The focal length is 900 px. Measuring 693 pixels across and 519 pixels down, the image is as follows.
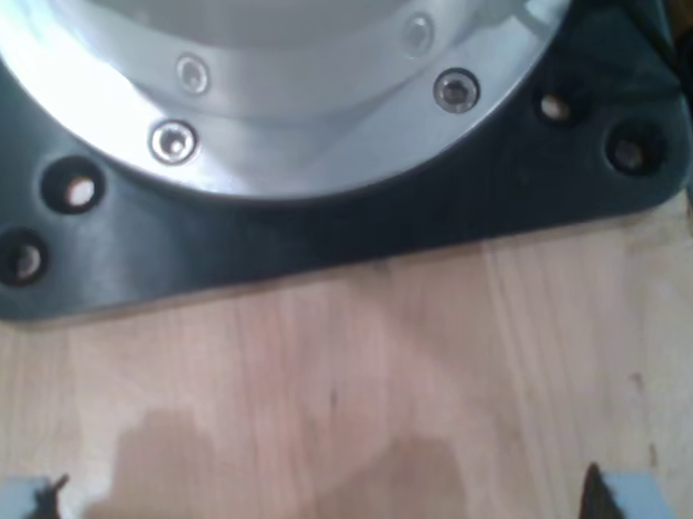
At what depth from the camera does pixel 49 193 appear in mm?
178

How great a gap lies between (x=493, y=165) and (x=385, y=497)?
6.7cm

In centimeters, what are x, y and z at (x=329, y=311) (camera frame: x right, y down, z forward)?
(-0.3, 1.0, 17.8)

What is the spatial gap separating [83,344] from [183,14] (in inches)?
3.04

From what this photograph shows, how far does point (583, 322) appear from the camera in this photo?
0.18 metres

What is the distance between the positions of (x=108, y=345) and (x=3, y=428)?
25mm

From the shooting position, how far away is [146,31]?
140 mm

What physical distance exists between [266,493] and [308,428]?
0.048 ft

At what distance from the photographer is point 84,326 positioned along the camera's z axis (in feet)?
0.58

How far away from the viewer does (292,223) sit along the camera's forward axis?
17.5 centimetres

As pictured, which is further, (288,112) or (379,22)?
(288,112)

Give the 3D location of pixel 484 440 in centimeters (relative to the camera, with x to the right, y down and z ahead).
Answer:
(2.7, 3.5, 17.4)

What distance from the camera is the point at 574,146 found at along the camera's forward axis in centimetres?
17.5

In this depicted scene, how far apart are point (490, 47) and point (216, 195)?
57 mm

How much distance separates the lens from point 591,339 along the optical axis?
176 millimetres

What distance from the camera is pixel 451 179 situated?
0.17m

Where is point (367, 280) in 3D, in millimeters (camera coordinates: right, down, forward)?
(4, 4, 178)

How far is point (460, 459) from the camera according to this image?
174 mm

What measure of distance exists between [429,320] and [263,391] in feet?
0.12
